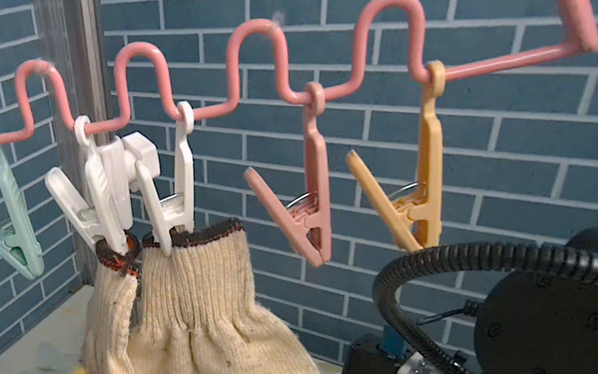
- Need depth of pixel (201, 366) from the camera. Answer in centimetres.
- 26.1 cm.
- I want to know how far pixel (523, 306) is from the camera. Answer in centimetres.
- 25.1 cm.
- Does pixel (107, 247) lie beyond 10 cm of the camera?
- Yes.
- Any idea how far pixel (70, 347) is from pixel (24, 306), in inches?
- 5.5 in.
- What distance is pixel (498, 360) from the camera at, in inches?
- 9.9 in.
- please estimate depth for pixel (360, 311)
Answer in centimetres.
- 74.9 cm.
